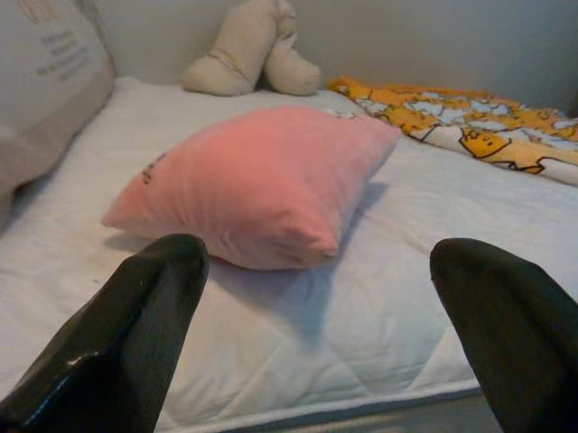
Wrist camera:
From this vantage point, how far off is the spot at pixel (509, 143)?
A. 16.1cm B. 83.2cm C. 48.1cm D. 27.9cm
B.
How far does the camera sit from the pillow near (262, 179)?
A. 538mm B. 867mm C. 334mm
C.
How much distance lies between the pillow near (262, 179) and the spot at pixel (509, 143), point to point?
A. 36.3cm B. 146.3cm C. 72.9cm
C.
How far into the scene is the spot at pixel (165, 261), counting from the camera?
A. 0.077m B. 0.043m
A.
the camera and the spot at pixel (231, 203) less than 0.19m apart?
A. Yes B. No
B.
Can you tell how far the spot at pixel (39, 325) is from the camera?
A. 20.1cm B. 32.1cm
B.
